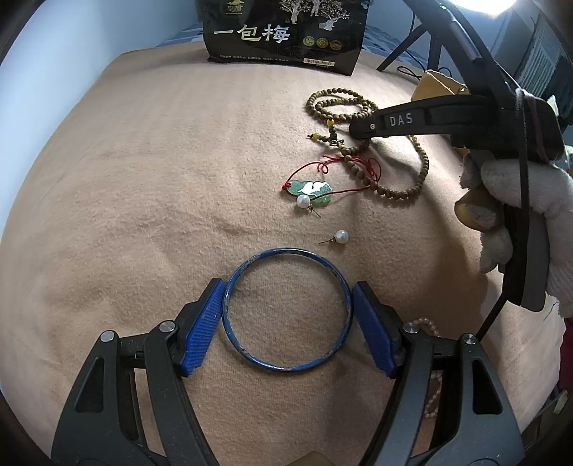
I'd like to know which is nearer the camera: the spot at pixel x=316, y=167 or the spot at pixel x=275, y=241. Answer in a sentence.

Of the spot at pixel x=316, y=167 and the spot at pixel x=275, y=241, the camera is closer to the spot at pixel x=275, y=241.

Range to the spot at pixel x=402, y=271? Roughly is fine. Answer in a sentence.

From the lens, the spot at pixel x=402, y=271 is about 5 inches away.

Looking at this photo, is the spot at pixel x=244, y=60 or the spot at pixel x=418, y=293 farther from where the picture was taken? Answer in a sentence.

Of the spot at pixel x=244, y=60 and the spot at pixel x=418, y=293, the one with the larger depth is the spot at pixel x=244, y=60.

